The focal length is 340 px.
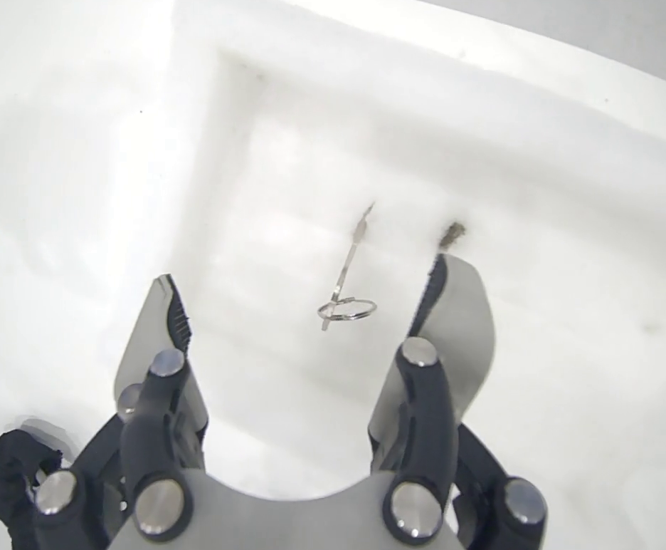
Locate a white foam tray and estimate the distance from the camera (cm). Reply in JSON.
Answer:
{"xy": [213, 33], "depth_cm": 14.9}

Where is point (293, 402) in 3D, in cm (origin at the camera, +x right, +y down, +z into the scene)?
(-2.4, 7.4, 19.4)

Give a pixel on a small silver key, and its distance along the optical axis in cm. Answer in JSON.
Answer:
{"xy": [361, 231], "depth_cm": 15.4}

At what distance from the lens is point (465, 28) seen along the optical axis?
5.33 inches

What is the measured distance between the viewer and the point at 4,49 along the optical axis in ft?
0.525

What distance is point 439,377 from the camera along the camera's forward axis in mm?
82

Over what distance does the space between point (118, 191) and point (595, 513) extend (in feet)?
1.064

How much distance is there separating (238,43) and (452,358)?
0.159m

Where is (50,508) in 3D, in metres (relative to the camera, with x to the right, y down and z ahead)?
(-0.058, 0.048, 0.061)

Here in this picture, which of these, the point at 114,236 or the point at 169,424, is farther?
the point at 114,236

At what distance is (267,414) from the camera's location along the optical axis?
200 mm

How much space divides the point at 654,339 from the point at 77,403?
1.085ft

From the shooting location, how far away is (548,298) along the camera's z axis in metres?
0.148

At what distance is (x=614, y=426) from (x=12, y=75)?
1.189 feet

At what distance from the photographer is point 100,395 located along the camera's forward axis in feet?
0.702

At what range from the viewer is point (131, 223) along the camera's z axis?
0.587ft

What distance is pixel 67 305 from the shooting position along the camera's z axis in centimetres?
19.9

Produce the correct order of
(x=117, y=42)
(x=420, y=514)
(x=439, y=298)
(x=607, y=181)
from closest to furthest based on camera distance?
(x=420, y=514) → (x=439, y=298) → (x=607, y=181) → (x=117, y=42)

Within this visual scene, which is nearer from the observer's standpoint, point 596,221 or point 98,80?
point 596,221
